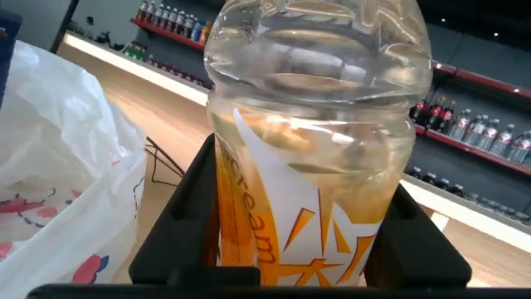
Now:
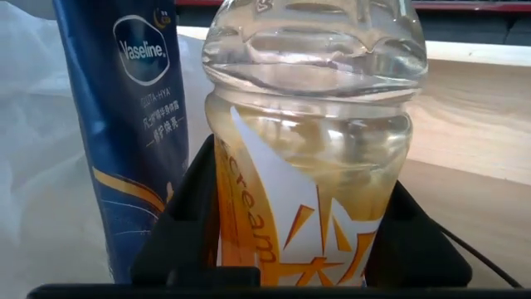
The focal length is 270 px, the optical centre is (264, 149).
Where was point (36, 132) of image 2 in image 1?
out of view
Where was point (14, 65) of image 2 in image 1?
out of view
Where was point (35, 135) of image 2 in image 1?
out of view
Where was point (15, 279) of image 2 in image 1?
out of view
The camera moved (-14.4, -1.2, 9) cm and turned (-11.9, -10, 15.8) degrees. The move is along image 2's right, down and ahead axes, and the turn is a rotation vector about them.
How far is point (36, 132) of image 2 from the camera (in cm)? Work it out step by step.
Same point in image 1: out of view, so can't triangulate
Depth ≈ 16.2 cm
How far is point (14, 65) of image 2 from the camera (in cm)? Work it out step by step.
Same point in image 1: out of view, so can't triangulate
Depth ≈ 14.2 cm
